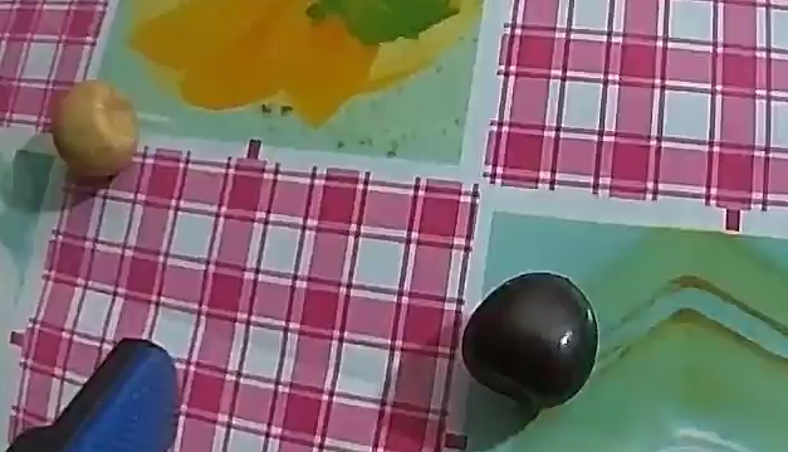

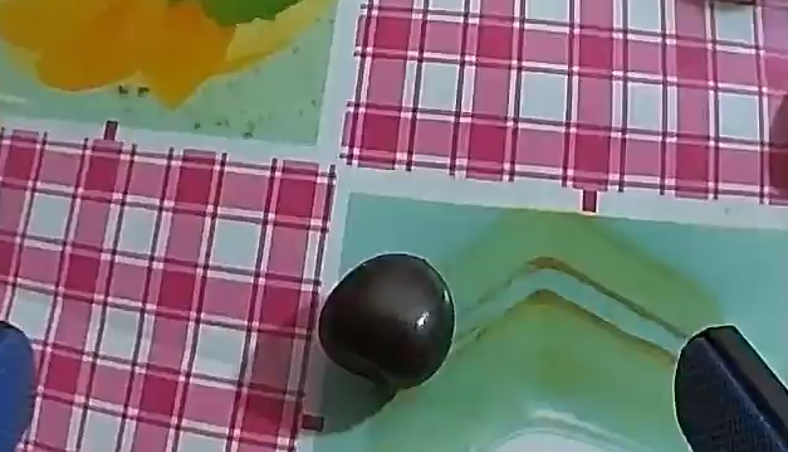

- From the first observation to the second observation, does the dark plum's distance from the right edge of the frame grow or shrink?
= grow
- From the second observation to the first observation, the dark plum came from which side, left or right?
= left
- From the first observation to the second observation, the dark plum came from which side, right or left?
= right
